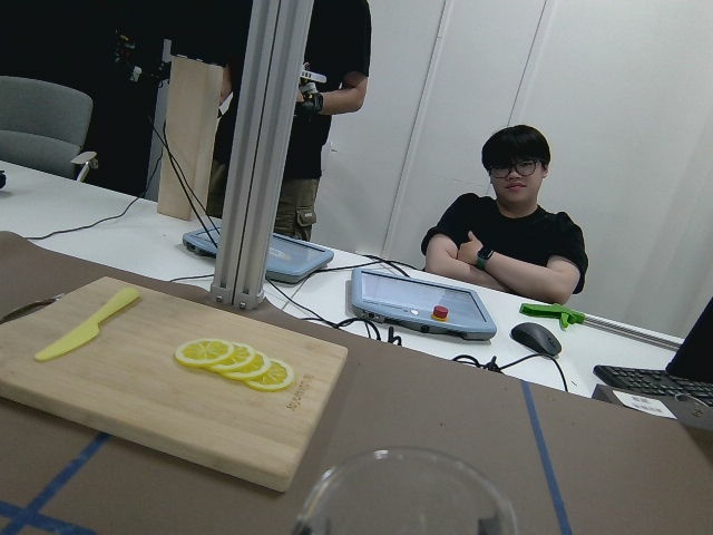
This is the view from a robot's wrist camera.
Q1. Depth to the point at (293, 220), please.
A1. around 1.72m

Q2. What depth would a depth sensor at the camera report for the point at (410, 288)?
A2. around 1.15m

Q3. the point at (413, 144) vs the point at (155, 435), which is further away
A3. the point at (413, 144)

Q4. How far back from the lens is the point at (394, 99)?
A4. around 2.42m

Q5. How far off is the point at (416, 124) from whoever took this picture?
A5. around 2.43m

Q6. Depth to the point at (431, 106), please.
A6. around 2.41m

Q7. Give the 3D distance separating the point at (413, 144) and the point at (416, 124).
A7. around 0.09m

